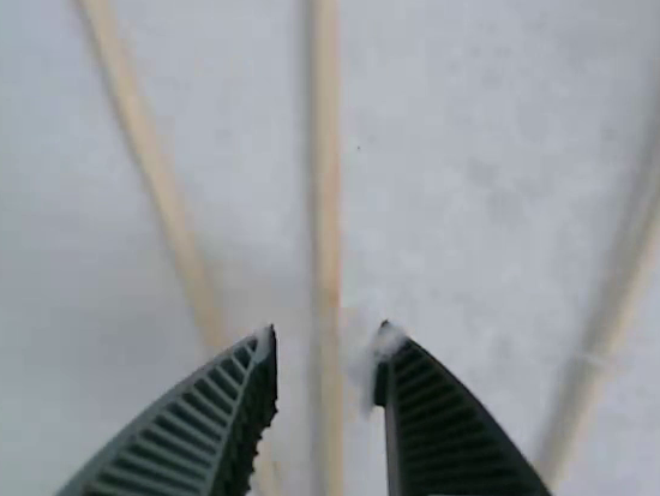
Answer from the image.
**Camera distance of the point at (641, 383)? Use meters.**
Its depth is about 0.153 m.

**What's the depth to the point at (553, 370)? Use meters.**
It's roughly 0.152 m from the lens.

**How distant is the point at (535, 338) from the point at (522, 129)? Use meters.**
0.056 m

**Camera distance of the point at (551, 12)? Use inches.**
It's about 4.9 in away.

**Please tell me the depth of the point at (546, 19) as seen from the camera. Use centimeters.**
Depth: 12.5 cm.

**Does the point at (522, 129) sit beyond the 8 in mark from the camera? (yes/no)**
No

